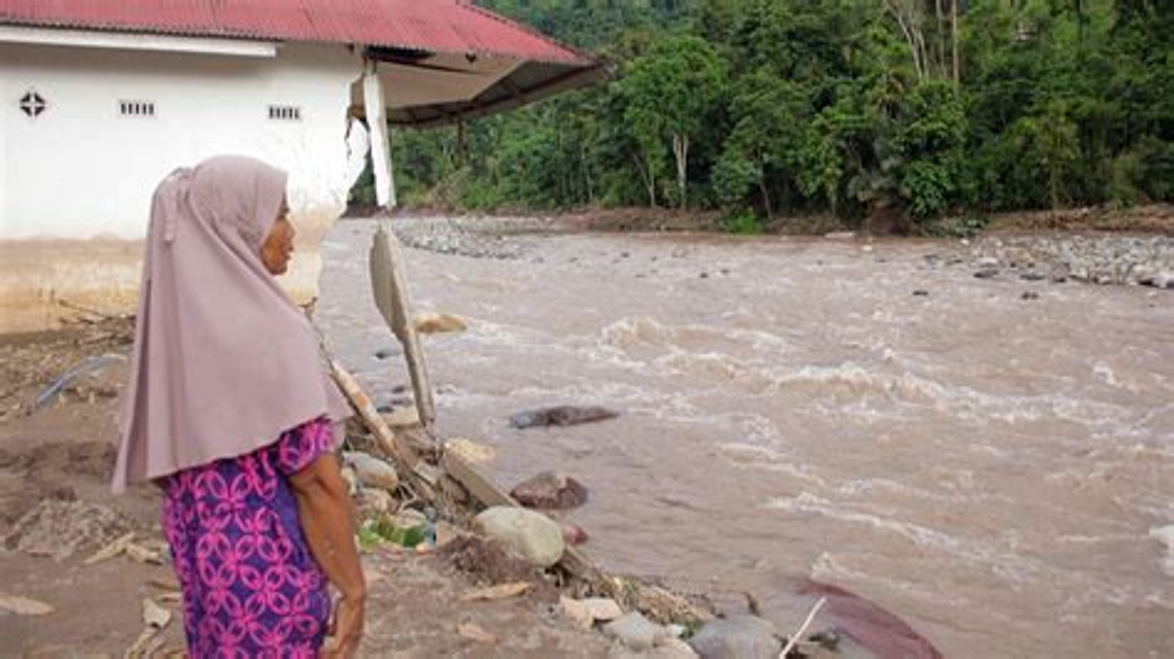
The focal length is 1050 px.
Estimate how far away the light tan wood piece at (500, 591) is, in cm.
439.1
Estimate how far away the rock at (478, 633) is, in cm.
393.8
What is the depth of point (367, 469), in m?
6.230
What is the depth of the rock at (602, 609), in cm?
442.6
